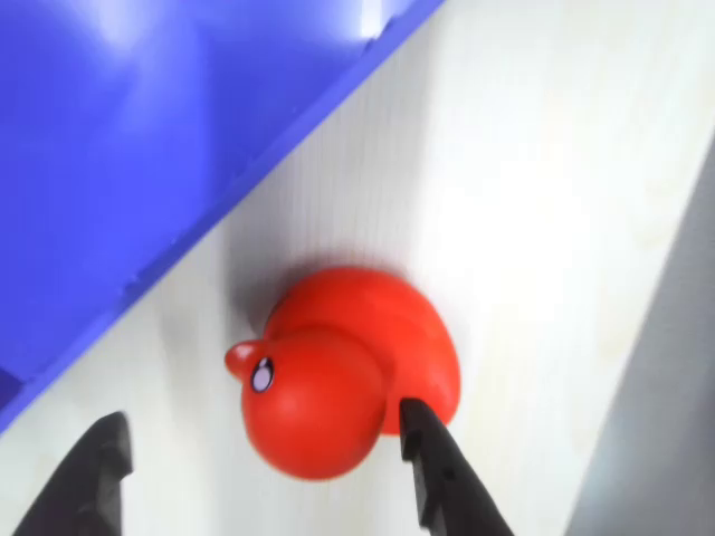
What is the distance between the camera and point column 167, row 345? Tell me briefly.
Roughly 5.6 inches from the viewpoint.

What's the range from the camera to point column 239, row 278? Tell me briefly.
About 5.5 inches.

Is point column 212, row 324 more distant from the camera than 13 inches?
No.

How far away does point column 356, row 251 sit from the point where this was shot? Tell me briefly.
Maybe 5.4 inches.

